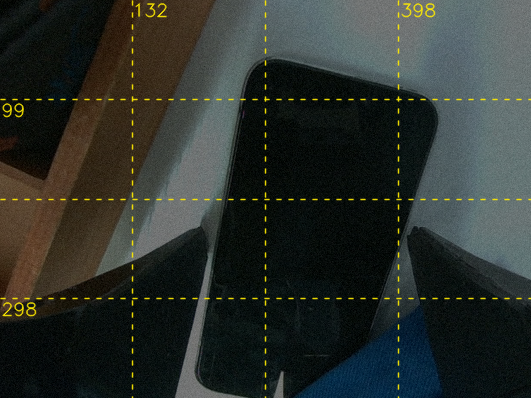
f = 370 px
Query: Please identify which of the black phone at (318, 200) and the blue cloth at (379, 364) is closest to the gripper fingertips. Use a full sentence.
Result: The jaws are nearer to one of the black phone at (318, 200) and the blue cloth at (379, 364), namely the black phone.
